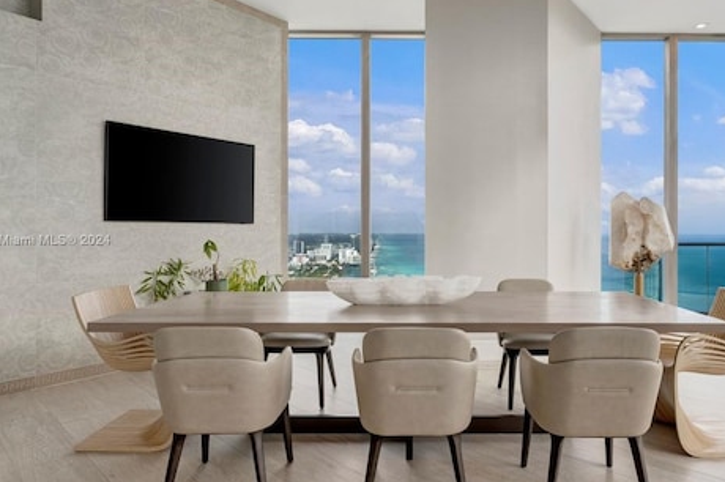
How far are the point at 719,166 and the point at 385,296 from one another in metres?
4.90

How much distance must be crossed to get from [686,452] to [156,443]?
2.60 metres

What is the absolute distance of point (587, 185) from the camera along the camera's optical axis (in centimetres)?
525

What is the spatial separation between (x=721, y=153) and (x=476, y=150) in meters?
3.14

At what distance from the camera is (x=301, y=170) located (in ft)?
20.0

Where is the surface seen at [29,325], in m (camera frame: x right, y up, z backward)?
(-2.35, -0.60, -4.10)

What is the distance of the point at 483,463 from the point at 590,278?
3.31 m

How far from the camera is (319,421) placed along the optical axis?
2956 millimetres

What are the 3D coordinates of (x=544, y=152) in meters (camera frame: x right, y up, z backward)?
(1.58, 0.77, -4.58)

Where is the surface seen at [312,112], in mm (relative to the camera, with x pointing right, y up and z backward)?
(-533, 1416, -6073)

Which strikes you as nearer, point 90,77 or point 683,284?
point 90,77

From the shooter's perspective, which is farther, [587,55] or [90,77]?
[587,55]

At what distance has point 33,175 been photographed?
13.5ft

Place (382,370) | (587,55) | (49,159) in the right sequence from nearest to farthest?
(382,370) → (49,159) → (587,55)

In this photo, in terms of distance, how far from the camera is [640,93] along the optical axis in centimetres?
576

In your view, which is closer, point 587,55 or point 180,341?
point 180,341

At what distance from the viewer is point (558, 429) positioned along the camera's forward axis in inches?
77.9

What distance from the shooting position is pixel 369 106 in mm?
5967

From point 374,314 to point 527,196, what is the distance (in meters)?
2.61

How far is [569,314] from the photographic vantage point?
7.86 feet

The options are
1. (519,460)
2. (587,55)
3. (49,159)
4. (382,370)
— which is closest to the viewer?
(382,370)

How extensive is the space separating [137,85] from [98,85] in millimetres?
331

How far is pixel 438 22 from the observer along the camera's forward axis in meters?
4.64
